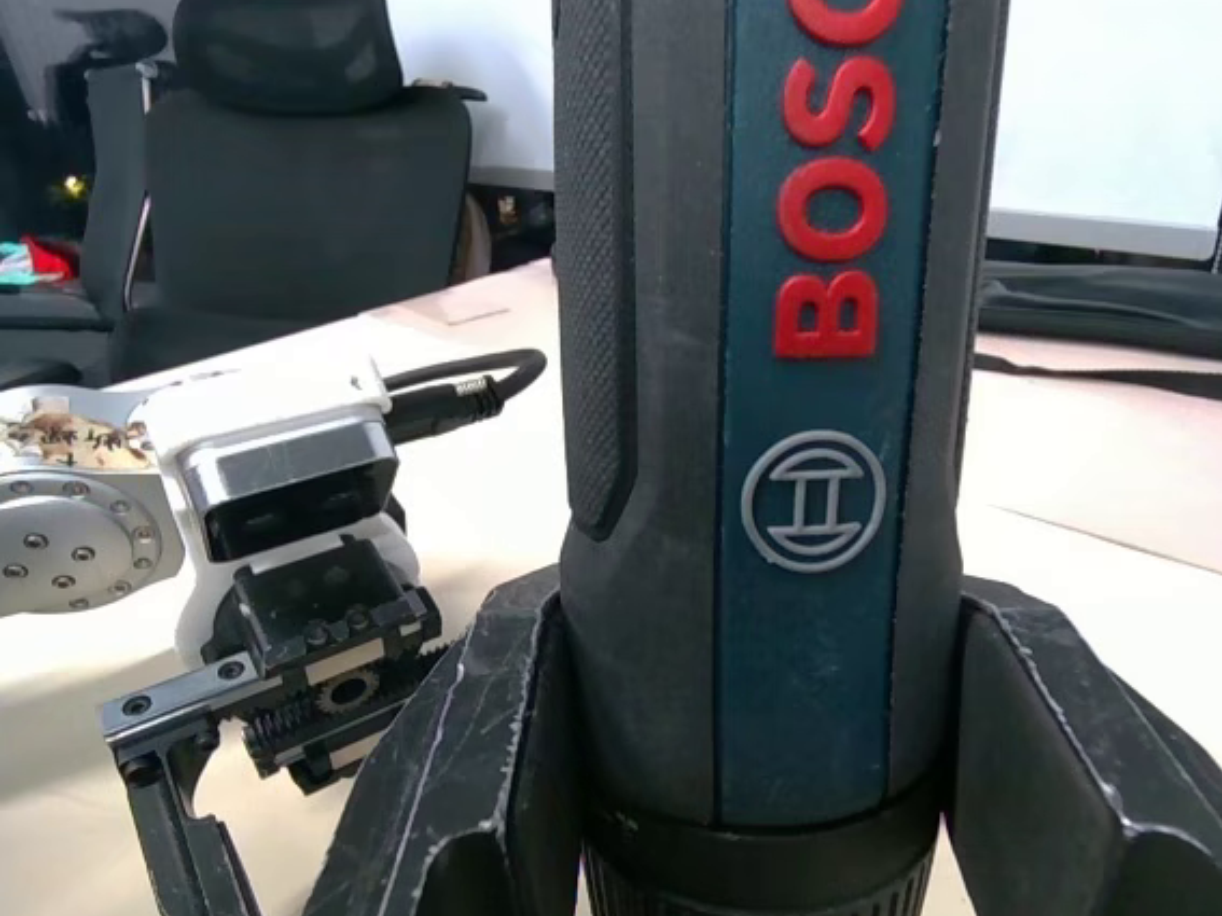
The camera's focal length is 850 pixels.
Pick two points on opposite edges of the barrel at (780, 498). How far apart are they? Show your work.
True span ~ 3.2 cm
Edge pixels: (570, 498), (955, 498)
Span in the image = 955 - 570 = 385 px
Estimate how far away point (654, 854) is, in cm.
7.6
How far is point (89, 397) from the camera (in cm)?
23.6
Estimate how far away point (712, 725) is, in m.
0.070
